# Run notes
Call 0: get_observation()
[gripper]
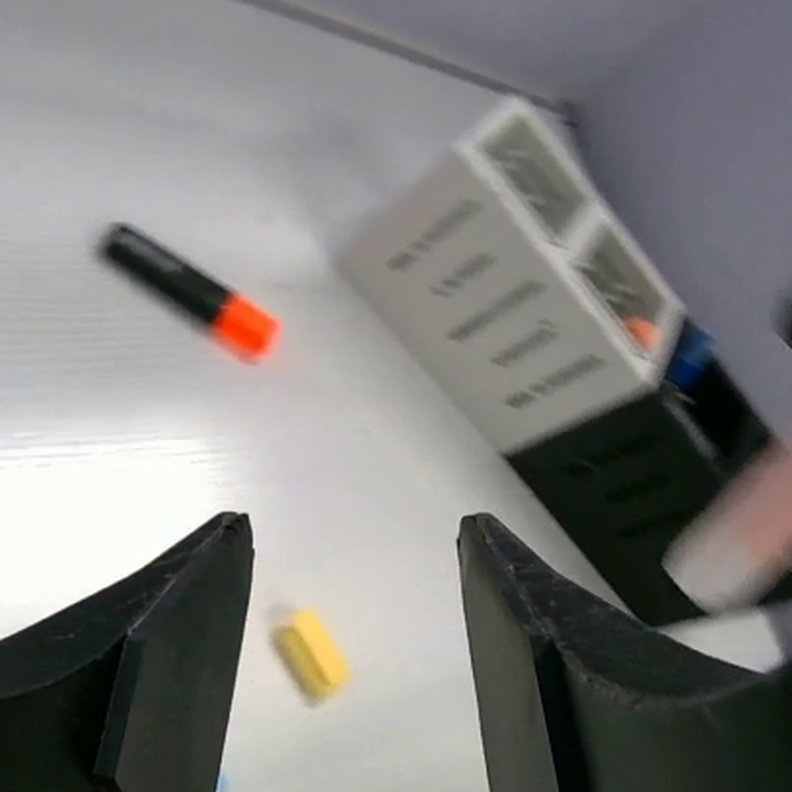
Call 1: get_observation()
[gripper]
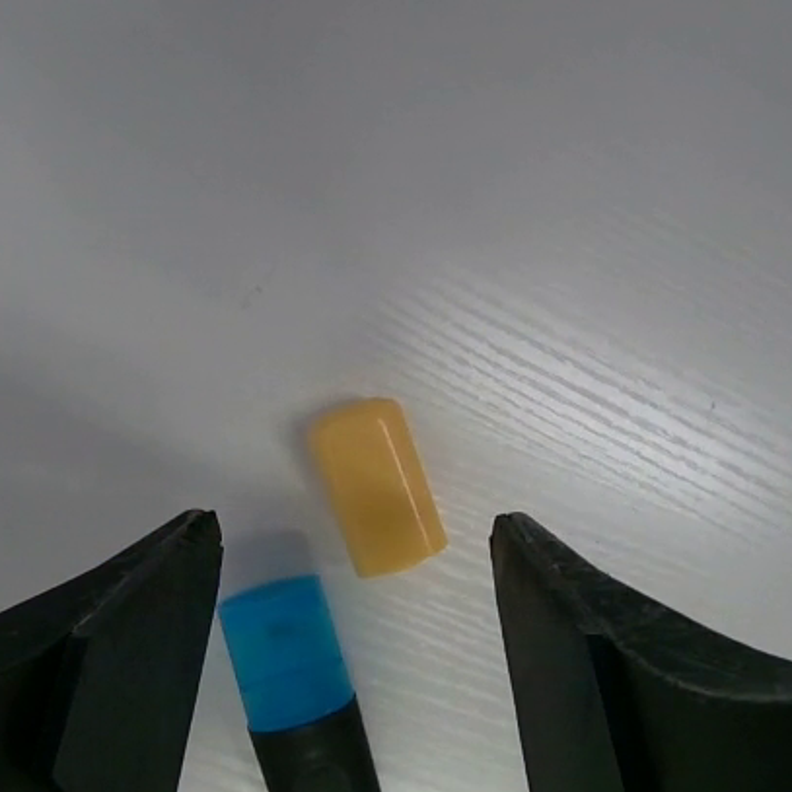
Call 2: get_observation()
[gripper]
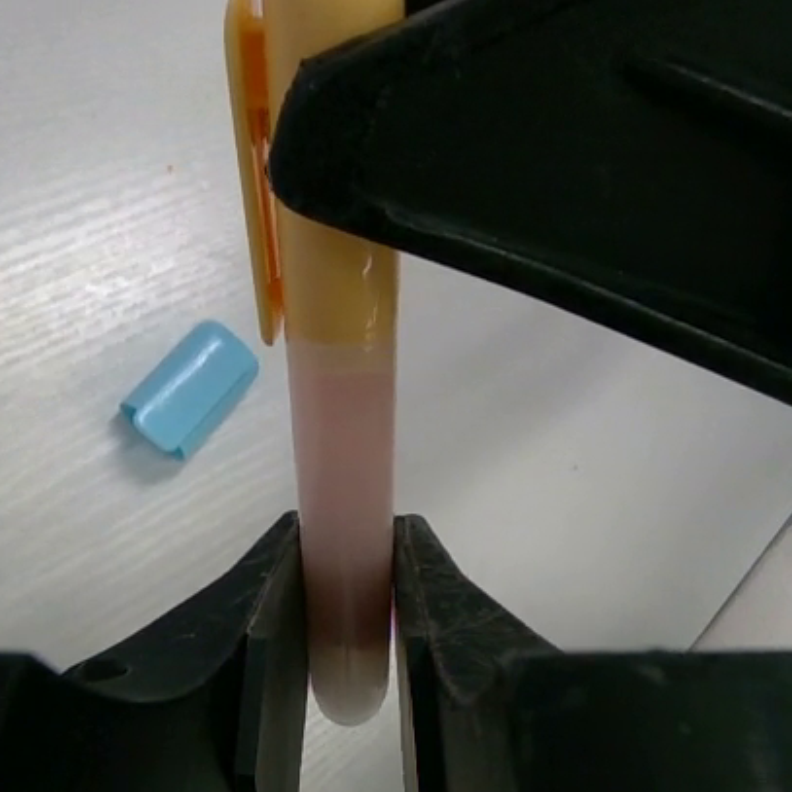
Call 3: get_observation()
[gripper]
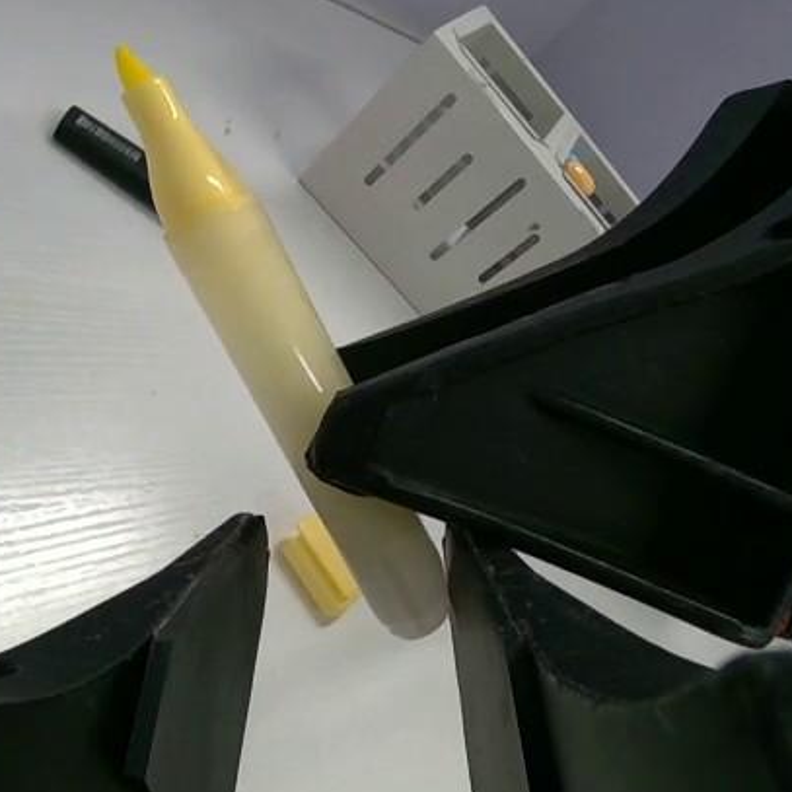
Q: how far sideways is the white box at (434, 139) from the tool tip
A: right by 38 millimetres
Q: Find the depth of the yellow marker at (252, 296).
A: around 119 millimetres
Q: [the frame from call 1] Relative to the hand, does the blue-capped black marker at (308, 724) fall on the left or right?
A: left
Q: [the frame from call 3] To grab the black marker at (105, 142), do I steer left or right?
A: left
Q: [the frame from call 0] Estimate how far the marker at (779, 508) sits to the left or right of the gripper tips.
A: right by 96 millimetres
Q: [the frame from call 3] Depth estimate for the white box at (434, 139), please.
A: around 447 millimetres
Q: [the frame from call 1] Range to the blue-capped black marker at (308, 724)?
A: around 179 millimetres
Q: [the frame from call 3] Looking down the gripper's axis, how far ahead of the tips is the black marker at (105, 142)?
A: around 263 millimetres
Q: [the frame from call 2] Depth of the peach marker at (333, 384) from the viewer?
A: around 96 millimetres
